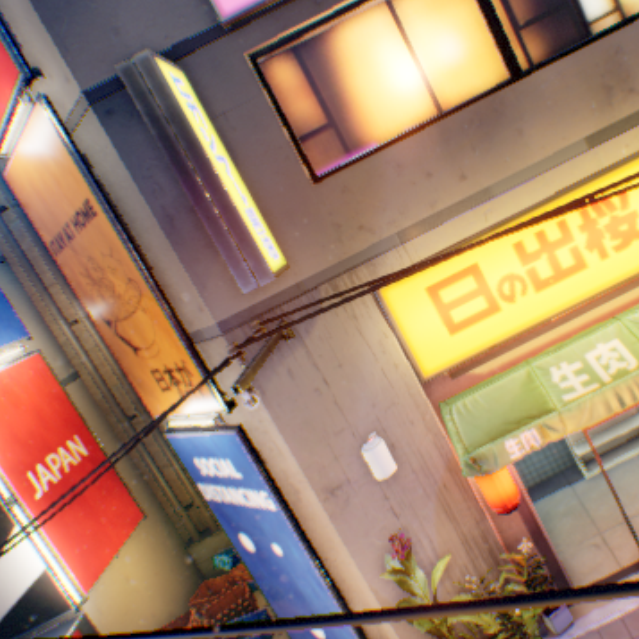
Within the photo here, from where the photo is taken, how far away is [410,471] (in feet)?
24.3

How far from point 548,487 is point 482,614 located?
411 cm

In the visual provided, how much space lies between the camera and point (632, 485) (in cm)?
921

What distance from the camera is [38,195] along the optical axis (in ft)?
28.9

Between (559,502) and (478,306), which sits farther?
(559,502)

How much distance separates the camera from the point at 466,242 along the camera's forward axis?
6.80 m

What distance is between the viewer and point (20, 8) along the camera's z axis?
6.92m

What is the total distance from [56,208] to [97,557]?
7141mm

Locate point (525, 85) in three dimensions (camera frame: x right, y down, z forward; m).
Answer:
(2.40, -2.73, 6.18)

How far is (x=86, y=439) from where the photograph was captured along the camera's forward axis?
13529 mm

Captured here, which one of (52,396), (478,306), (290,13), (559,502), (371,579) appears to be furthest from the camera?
(52,396)

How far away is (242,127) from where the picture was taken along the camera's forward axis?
6.70m

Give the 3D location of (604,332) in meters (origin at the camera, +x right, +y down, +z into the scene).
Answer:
(3.59, 0.16, 6.72)

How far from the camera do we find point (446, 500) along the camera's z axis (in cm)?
745

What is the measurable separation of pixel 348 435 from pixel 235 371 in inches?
64.4

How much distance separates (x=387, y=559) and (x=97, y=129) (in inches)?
250

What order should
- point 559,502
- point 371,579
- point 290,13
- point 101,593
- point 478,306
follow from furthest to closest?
1. point 101,593
2. point 559,502
3. point 371,579
4. point 478,306
5. point 290,13

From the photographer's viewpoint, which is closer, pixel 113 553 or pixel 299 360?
pixel 299 360

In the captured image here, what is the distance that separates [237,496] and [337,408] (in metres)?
2.68

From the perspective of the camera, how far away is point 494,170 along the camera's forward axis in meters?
6.45

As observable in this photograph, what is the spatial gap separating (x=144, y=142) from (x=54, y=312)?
8.06 metres

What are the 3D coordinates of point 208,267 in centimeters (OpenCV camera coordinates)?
(-125, -64, 713)
